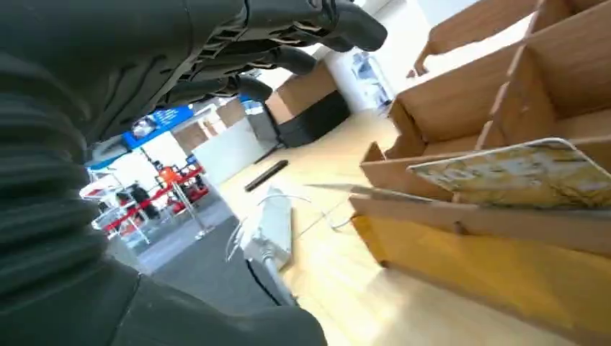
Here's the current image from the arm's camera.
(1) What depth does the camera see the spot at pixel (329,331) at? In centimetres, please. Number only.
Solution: 22.3
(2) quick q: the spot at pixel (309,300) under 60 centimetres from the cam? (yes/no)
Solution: yes
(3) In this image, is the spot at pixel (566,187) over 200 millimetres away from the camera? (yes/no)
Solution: no
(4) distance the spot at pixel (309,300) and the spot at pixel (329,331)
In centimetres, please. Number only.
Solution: 4.7
